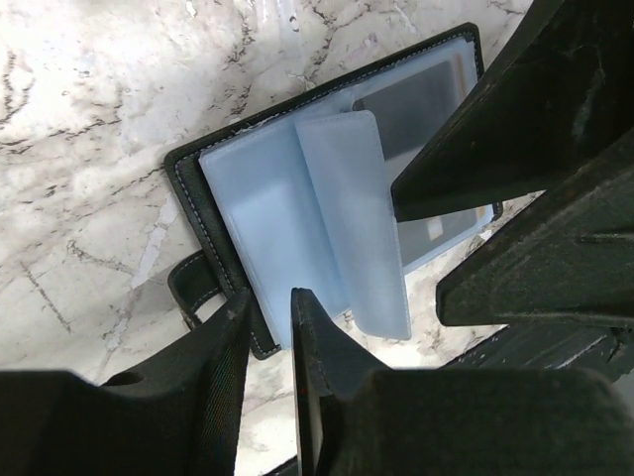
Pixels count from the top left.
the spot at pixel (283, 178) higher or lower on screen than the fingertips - higher
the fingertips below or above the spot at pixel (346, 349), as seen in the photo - above
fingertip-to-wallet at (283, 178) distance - 0.050 m
